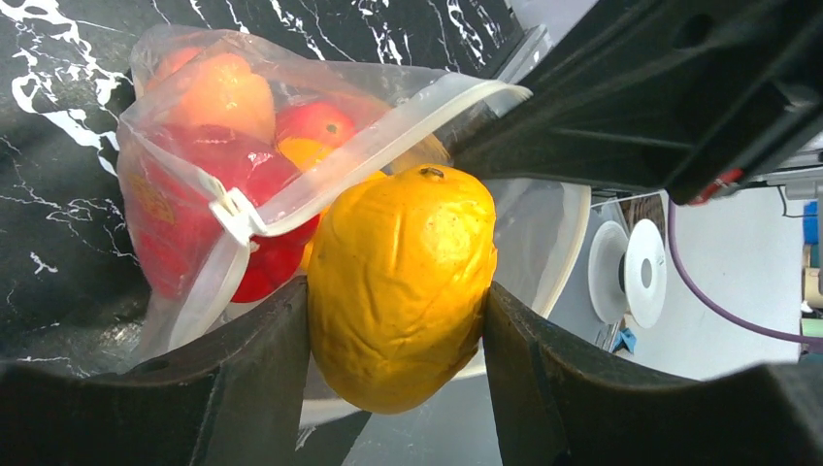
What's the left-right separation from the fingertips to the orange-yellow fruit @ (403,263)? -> right by 0.2 cm
